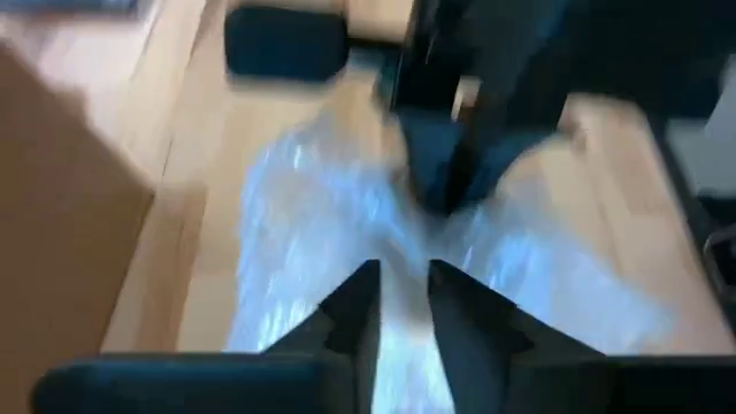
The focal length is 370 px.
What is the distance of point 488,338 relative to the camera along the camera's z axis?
0.065 m

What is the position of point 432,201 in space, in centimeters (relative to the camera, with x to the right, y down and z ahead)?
(3.2, -0.5, 19.3)

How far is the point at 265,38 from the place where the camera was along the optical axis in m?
0.127

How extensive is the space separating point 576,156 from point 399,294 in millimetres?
203

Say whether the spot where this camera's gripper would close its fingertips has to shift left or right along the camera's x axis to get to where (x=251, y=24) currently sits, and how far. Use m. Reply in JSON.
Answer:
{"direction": "left", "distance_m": 0.051}

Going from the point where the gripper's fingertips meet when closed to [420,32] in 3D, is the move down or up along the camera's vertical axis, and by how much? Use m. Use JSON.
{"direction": "up", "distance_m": 0.086}

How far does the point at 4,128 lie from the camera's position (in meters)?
0.169

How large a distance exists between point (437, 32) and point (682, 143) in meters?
0.334

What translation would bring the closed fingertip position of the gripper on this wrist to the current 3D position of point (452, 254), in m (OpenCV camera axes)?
(0.051, 0.014, 0.171)

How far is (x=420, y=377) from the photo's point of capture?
0.798ft

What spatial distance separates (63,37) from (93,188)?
23.9 cm

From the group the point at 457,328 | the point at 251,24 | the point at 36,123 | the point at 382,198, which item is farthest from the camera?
the point at 382,198

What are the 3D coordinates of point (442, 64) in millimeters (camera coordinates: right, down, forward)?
(28, -57, 144)

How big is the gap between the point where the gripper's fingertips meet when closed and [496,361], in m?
0.049

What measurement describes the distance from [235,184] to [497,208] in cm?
21.2

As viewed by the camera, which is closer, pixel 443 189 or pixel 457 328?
pixel 457 328

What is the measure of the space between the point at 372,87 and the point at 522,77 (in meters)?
0.268

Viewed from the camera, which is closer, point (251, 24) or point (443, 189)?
point (251, 24)

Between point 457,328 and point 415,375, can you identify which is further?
point 415,375

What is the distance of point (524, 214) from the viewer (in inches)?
11.80

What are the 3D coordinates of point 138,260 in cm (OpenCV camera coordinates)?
(-16.8, 3.6, 26.7)

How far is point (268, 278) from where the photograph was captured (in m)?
0.267

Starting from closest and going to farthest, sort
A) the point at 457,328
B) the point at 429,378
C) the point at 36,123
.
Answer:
the point at 457,328, the point at 36,123, the point at 429,378

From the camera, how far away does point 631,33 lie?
92 millimetres

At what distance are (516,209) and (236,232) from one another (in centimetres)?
22.1

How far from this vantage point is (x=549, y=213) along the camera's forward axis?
0.988ft

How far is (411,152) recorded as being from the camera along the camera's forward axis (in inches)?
6.76
